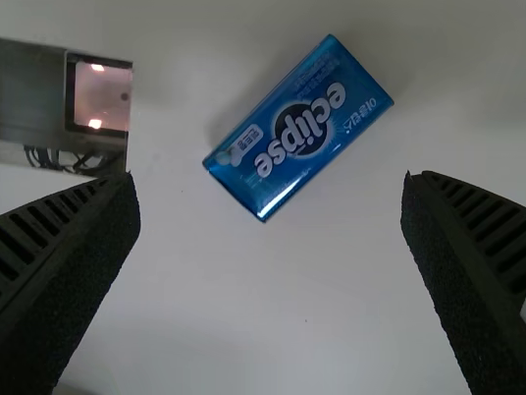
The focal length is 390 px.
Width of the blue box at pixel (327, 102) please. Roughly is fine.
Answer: Roughly 4 centimetres
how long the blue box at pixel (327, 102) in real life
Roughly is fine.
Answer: Roughly 8 centimetres
